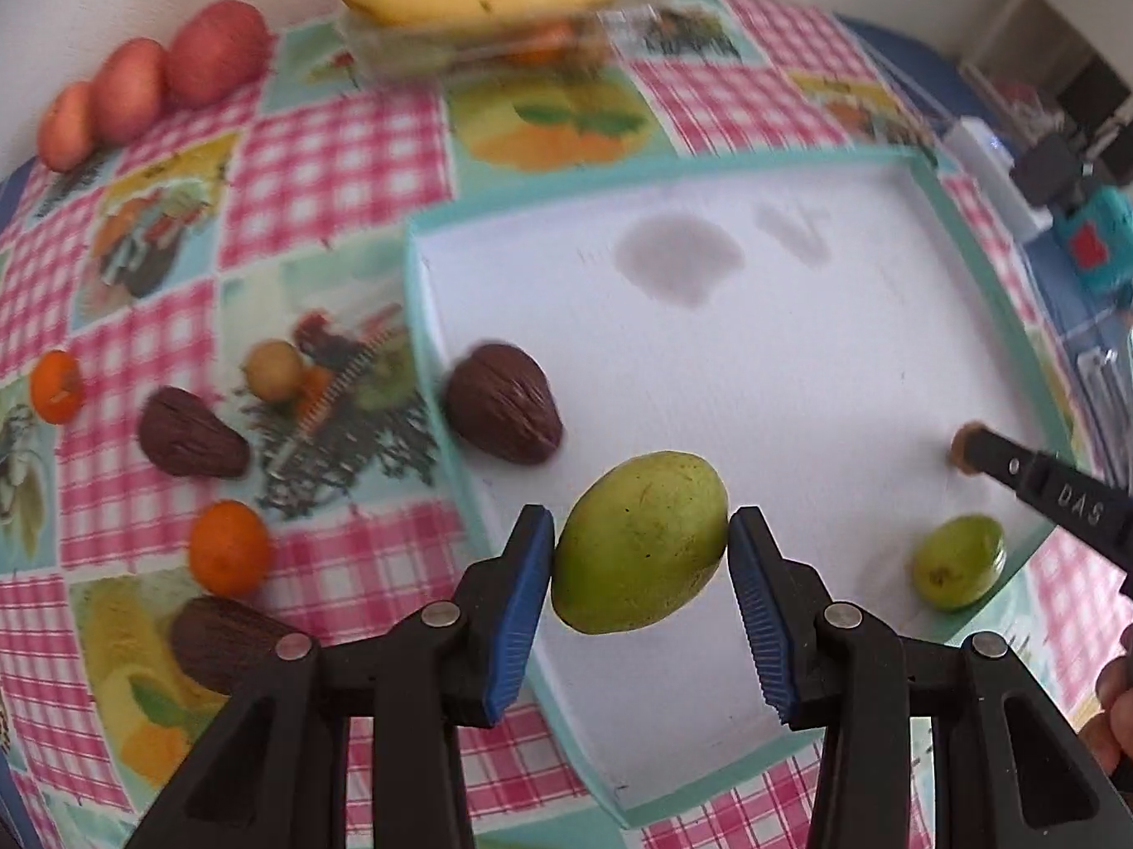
Operator: Looking at the picture, what's the actual width of the dark brown fruit seen at (503, 413)?
A: 8 centimeters
B: 4 centimeters
Robot: B
Operator: In terms of depth, which comes first from the camera: the white tray seen at (543, 203) or the dark brown fruit seen at (503, 413)?
A: the dark brown fruit
B: the white tray
Robot: A
Operator: Please identify which of the small yellow fruit seen at (272, 365) and the large green mango seen at (643, 561) is nearest the camera.
A: the small yellow fruit
B: the large green mango
Robot: B
Operator: How far apart are the large green mango seen at (643, 561) and the small yellow fruit seen at (272, 365) in real space, point to point?
A: 109 centimeters
B: 56 centimeters
C: 29 centimeters
D: 15 centimeters
Robot: D
